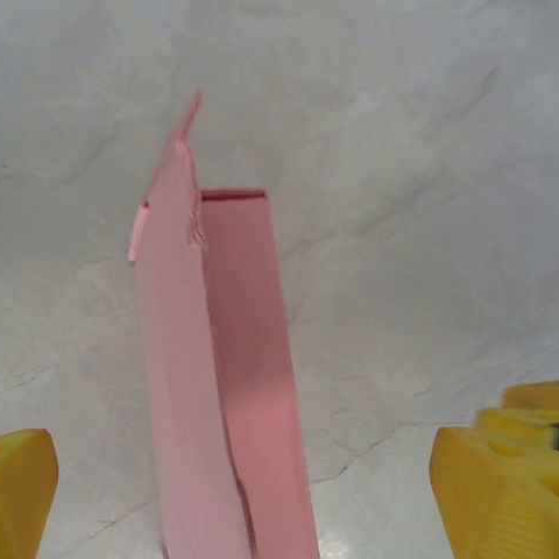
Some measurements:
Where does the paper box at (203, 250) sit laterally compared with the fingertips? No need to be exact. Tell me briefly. It's 1cm left.
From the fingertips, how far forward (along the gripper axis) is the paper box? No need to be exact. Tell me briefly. I'd say 3cm.
